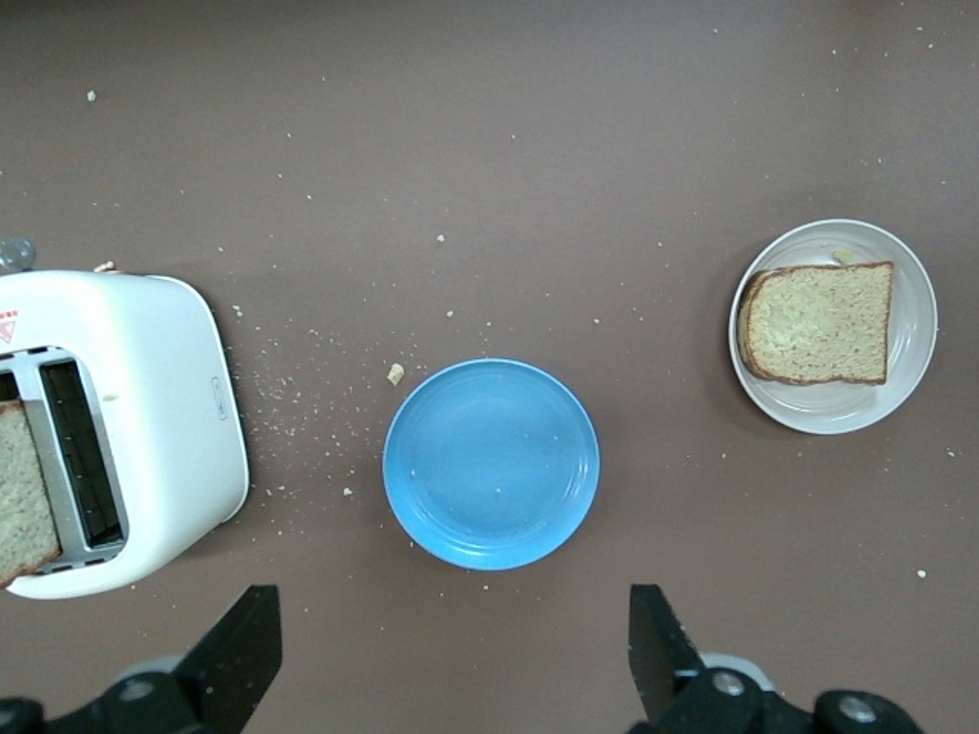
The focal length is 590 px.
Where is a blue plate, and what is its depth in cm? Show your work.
Position in the image: (491, 450)
Edges: (383, 464), (598, 464)
Size in pixels = 598 - 383 = 215 px
Real size: about 19.7 cm
Distance from the camera = focal length * real size / size in pixels = 590 * 19.7 / 215 = 54.1 cm
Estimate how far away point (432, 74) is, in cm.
52.9
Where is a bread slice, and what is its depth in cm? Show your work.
Position in the image: (814, 321)
Edges: (739, 323), (887, 323)
Size in pixels = 887 - 739 = 148 px
Real size: about 14.0 cm
Distance from the camera = focal length * real size / size in pixels = 590 * 14.0 / 148 = 55.8 cm
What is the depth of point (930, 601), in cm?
59.5
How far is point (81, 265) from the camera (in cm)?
53.2
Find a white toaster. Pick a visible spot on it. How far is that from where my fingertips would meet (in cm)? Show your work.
Where the fingertips would meet: at (457, 597), depth: about 16.4 cm
White toaster: at (113, 358), depth: about 38.6 cm
Forward = object depth - fingertip depth = 38.6 - 16.4 = 22.2 cm
Right of the fingertips: about -23.9 cm
Down from the fingertips: about -7.2 cm
Distance = sqrt(forward^2 + right^2 + down^2) = sqrt(22.2^2 + (-23.9)^2 + (-7.2)^2) = 33.4 cm
